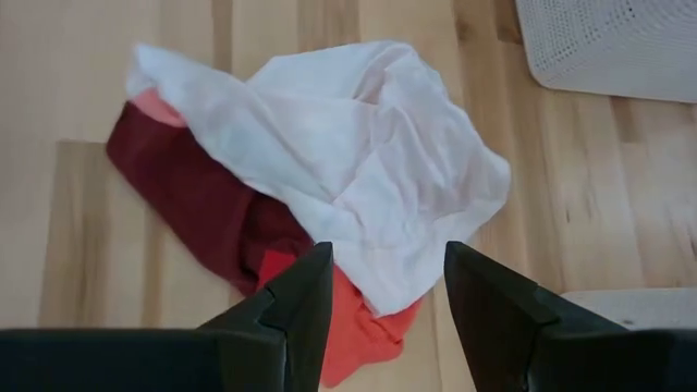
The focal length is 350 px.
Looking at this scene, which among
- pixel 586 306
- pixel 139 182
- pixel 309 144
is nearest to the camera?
pixel 139 182

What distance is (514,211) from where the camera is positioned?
11.03 inches

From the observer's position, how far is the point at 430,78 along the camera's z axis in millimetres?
199

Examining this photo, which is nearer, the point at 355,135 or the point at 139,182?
the point at 139,182

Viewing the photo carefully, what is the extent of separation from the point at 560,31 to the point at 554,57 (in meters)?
0.02

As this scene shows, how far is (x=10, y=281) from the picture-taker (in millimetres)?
168

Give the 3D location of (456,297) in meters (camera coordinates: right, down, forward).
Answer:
(0.027, 0.026, 0.093)

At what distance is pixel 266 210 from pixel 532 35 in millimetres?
276

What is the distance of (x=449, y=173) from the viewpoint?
0.683ft

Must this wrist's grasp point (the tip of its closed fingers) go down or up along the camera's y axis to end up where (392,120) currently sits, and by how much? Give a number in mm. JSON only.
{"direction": "up", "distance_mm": 64}

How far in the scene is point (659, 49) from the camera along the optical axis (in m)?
0.26

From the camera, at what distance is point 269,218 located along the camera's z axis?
7.72 inches

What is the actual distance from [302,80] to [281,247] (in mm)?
114

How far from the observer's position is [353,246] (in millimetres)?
211

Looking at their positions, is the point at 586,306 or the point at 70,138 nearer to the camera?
the point at 70,138

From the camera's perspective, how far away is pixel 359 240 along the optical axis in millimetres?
214

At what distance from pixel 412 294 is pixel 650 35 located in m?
0.24

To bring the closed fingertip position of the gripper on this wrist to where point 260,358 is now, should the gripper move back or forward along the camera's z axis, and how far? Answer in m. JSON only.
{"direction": "back", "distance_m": 0.059}

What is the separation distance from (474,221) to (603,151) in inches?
7.43

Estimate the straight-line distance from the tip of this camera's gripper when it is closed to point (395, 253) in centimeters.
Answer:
11.4

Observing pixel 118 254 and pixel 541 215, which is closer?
pixel 118 254

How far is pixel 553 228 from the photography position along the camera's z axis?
291 mm

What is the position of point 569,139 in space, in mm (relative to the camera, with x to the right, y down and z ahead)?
(195, -53, 317)

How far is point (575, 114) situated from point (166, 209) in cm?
34.7

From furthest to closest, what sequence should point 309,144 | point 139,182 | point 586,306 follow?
1. point 586,306
2. point 309,144
3. point 139,182

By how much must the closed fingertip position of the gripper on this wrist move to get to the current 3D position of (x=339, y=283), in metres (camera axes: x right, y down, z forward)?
(-0.019, 0.031, 0.097)

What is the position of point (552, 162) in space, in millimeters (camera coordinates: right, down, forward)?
(173, -31, 305)
